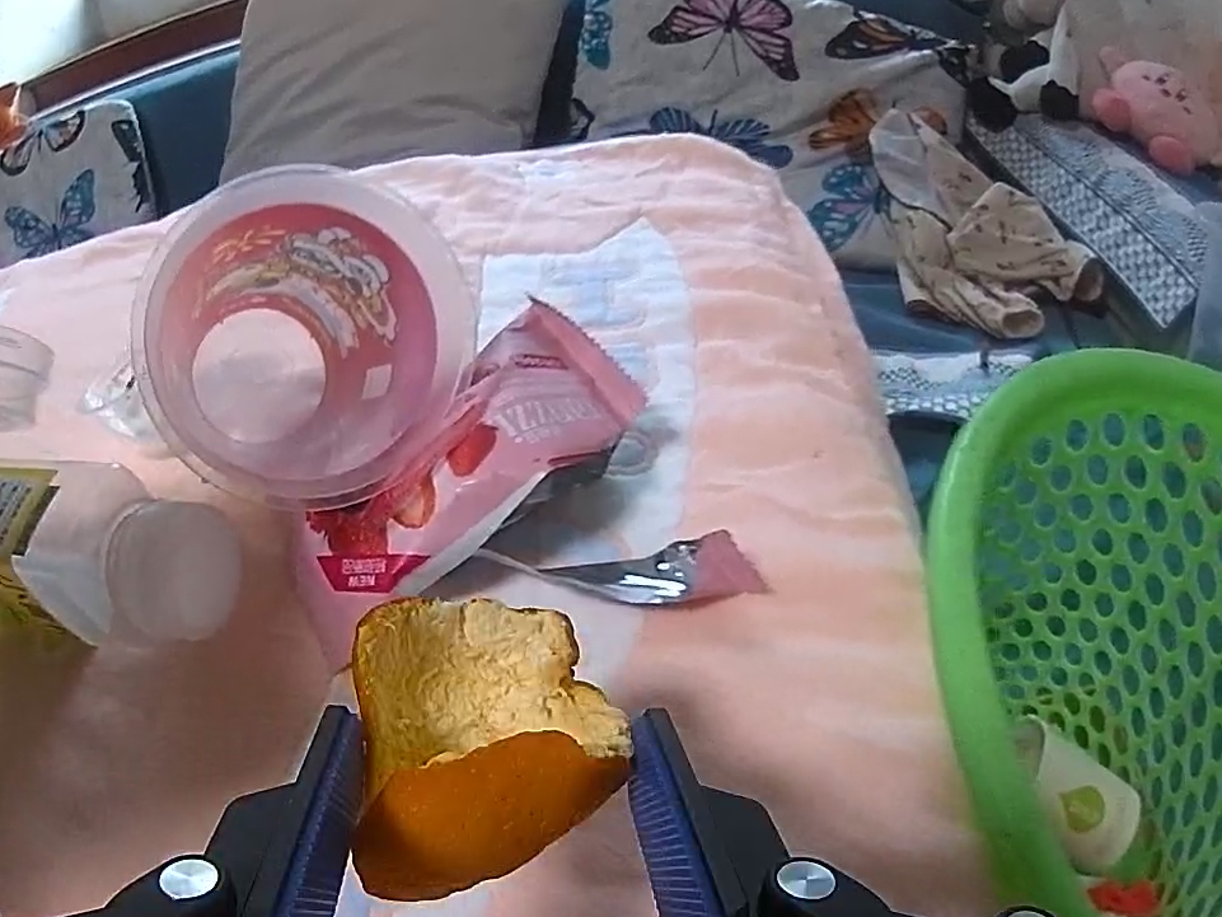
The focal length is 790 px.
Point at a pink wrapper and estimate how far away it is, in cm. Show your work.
Position in the image: (541, 401)
Endpoints: (312, 618), (599, 348)
Apparent size = sqrt((599 - 312)**2 + (618 - 348)**2) = 394 px
True size ~ 12.2 cm
Depth = focal length * true size / apparent size = 790 * 12.2 / 394 = 24.5 cm
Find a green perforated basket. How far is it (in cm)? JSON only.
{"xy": [1156, 567], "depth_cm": 26.1}
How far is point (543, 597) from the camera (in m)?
0.220
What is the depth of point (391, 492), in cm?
21.9
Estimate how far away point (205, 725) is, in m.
0.207
